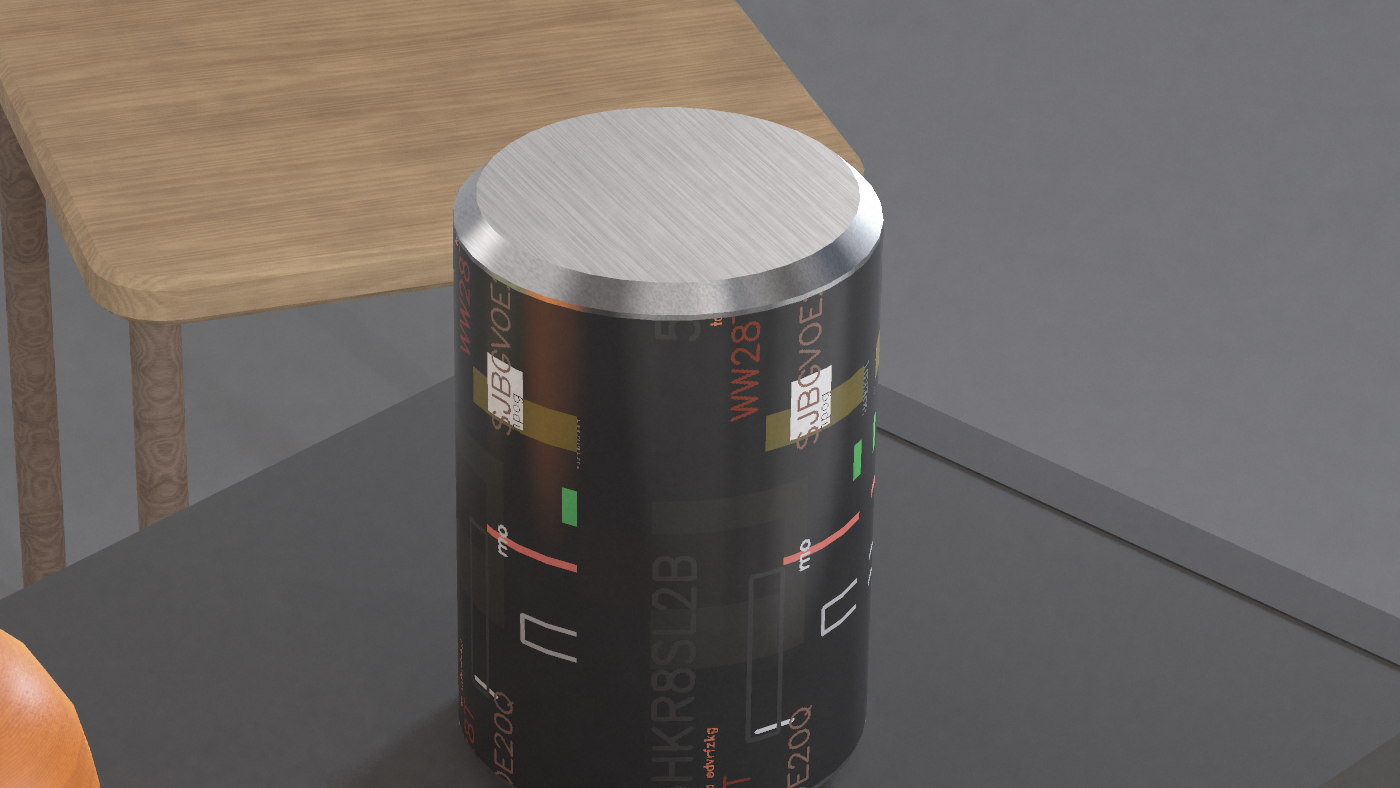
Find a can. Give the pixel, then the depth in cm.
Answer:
(665, 453), 84.8 cm

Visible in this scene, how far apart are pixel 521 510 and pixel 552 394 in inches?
1.02

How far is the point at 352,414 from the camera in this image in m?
3.49

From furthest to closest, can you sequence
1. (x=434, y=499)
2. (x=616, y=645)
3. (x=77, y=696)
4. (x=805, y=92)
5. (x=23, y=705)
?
(x=805, y=92) > (x=434, y=499) > (x=77, y=696) > (x=616, y=645) > (x=23, y=705)

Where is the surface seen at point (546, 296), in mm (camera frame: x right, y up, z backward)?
(-26, 16, -840)

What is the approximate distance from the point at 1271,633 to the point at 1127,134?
294.8 centimetres

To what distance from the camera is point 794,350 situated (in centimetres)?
84.6

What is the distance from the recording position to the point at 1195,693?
93.2 cm

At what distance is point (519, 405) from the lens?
854 millimetres

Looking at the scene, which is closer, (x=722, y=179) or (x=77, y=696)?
(x=722, y=179)

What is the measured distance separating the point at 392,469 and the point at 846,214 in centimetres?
17.1

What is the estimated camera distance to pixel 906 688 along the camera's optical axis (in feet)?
3.06

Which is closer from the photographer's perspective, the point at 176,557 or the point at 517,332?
the point at 517,332

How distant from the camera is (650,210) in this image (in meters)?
0.86

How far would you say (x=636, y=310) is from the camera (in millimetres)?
835

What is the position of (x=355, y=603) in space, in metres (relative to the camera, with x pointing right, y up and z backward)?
(-0.065, -0.040, -0.956)

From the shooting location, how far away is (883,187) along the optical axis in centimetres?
379.7

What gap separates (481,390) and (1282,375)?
2.73m
